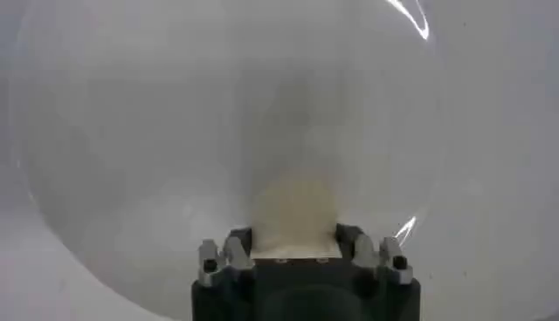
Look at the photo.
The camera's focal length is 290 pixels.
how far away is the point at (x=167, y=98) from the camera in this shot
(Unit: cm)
Somewhere near 21.3 cm.
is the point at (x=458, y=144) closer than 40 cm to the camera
Yep
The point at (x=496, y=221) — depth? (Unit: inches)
Maybe 12.6 in.
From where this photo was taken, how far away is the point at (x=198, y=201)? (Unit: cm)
Close to 23.0 cm.
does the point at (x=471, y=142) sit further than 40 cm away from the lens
Nope
